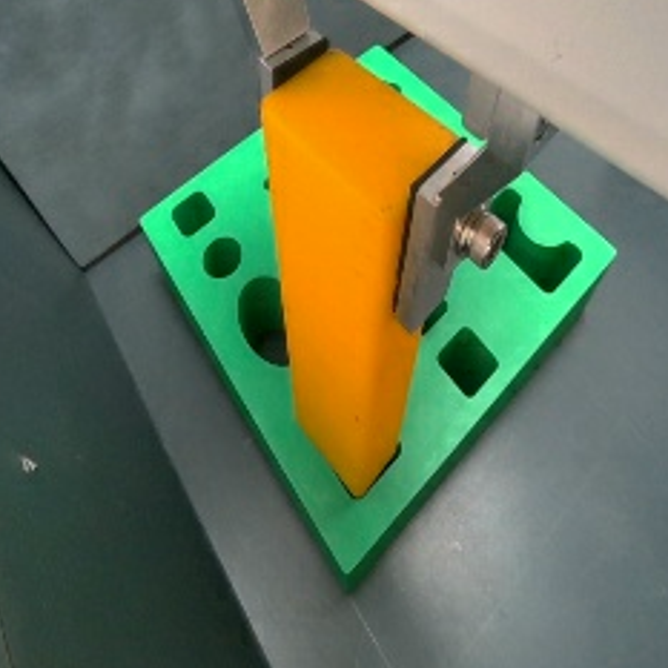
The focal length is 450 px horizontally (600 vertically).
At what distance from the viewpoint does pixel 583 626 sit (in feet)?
0.82

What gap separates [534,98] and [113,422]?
26.1 cm

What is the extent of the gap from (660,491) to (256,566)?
0.817ft

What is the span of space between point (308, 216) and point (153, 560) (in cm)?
16.2

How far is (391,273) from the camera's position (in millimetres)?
118

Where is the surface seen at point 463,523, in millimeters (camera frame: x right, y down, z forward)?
(78, 86, 275)

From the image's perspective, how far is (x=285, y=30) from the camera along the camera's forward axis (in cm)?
12.7

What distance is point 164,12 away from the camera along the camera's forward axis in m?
0.36

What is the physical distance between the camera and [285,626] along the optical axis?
0.835 feet

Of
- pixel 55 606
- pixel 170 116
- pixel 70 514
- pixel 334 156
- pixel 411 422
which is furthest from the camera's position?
pixel 170 116

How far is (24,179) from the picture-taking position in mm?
334

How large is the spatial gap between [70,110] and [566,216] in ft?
1.21

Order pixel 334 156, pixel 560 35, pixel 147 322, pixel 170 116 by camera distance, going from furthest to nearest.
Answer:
pixel 170 116 > pixel 147 322 > pixel 334 156 > pixel 560 35

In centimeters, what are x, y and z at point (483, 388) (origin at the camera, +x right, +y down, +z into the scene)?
(8.4, 2.3, 25.5)

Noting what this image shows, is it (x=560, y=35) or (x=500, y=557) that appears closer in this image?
(x=560, y=35)

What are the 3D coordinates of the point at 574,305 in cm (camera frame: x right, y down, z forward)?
(14.8, -1.3, 27.8)

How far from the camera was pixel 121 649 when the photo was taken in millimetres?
166

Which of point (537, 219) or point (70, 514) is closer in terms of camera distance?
point (70, 514)

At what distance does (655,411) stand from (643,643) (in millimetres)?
111

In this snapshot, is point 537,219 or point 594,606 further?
point 537,219

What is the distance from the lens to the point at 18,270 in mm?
268

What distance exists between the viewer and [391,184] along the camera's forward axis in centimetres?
10.8

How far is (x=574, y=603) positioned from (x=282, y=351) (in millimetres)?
215
